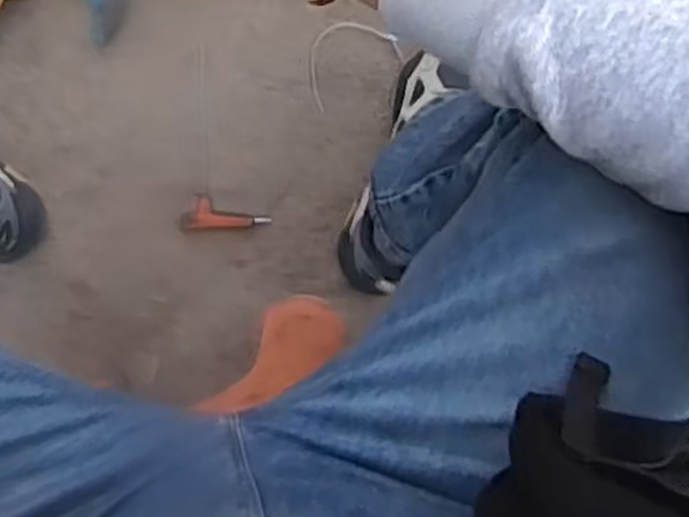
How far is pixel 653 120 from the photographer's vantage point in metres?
0.350

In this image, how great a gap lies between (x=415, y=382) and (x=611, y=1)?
0.250 m

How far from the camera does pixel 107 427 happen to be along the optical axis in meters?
0.520

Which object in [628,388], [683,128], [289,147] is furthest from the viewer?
[289,147]

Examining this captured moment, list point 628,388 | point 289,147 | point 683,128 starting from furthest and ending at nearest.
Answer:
point 289,147 > point 628,388 > point 683,128

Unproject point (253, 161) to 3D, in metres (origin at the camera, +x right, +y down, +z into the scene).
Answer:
(-0.096, -0.100, 0.855)

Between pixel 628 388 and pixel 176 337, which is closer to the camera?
pixel 628 388

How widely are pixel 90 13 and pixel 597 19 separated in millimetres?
635

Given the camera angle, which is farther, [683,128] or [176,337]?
[176,337]

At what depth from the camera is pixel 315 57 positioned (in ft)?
2.777

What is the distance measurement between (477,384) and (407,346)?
0.051 metres

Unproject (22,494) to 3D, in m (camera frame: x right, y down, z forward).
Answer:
(-0.185, 0.135, 0.474)

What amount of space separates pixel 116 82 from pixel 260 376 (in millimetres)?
358

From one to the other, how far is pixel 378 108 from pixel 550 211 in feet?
1.441

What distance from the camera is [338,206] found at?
2.855 feet

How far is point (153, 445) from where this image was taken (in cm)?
53.2

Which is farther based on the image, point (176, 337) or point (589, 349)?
point (176, 337)

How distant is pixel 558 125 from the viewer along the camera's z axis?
377 mm

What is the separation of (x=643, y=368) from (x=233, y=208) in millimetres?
502

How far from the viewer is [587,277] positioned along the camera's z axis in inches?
17.74

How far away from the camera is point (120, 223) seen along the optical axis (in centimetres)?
90.0

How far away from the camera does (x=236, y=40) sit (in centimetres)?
82.9

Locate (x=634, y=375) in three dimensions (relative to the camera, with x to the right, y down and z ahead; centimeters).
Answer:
(14.0, 5.6, 45.4)
